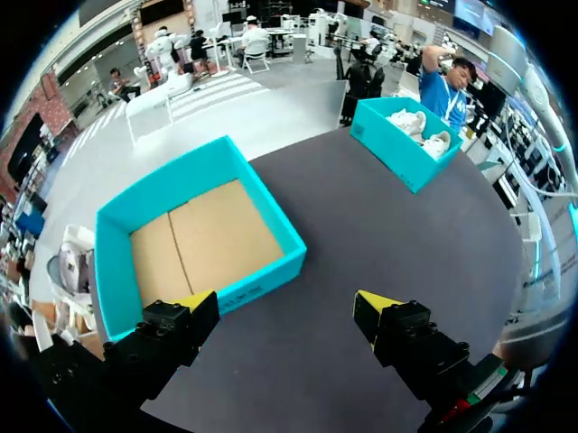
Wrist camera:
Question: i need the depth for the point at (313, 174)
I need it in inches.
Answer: 20in.

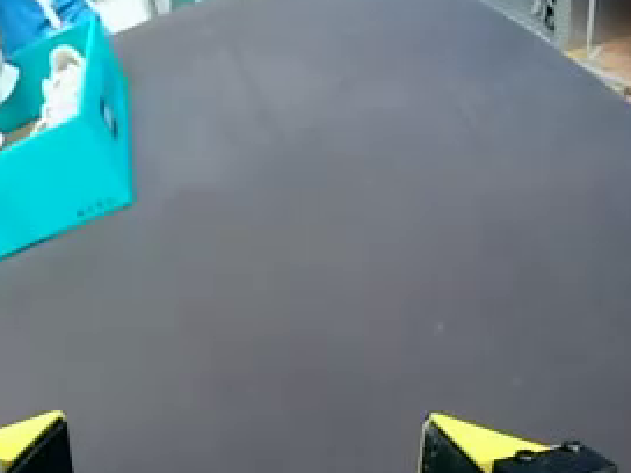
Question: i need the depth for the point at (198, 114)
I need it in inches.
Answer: 26in.

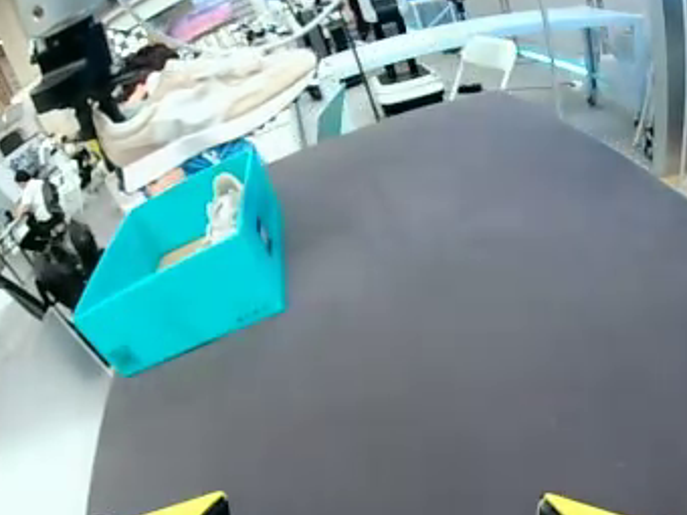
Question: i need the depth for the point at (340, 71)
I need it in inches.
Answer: 78in.

